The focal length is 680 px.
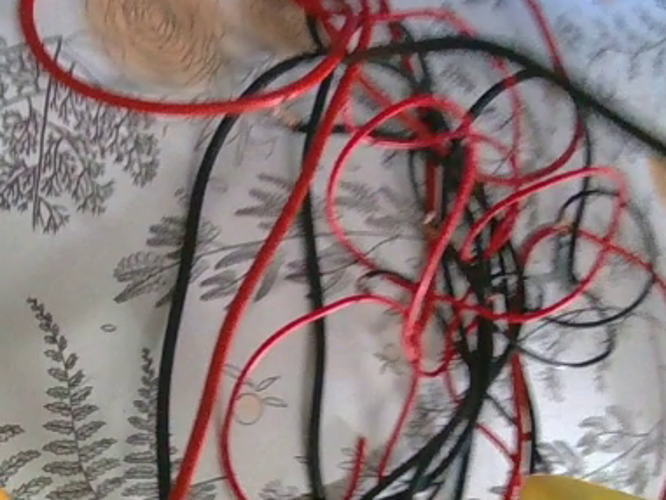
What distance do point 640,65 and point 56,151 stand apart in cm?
29.3

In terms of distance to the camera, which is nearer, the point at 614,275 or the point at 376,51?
the point at 376,51

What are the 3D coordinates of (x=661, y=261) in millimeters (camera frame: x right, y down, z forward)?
(142, 5, 313)

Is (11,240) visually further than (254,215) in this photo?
No

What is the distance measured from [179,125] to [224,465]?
0.086 m

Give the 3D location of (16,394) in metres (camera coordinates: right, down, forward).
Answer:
(-0.065, 0.030, 0.134)

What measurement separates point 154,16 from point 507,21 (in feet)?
0.519

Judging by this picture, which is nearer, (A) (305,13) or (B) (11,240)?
(B) (11,240)

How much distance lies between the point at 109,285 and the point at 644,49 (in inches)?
11.87

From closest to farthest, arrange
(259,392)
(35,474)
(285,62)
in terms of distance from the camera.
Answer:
(35,474), (259,392), (285,62)

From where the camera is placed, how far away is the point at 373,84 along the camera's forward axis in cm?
22.3

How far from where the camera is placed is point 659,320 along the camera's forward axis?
301 millimetres

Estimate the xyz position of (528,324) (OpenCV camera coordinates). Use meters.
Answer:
(0.066, 0.026, 0.242)

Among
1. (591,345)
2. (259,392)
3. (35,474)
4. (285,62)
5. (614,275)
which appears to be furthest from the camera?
(614,275)

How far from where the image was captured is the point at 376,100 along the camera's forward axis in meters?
0.222

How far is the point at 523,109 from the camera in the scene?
274 mm

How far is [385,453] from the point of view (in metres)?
0.187

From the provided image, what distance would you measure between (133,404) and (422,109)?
133mm

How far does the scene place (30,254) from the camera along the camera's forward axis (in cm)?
14.2

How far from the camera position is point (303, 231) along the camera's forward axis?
190 millimetres

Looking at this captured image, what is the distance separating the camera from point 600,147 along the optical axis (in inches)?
11.92

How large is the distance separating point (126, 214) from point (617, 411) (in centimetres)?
20.1

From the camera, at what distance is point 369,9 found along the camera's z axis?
8.66 inches
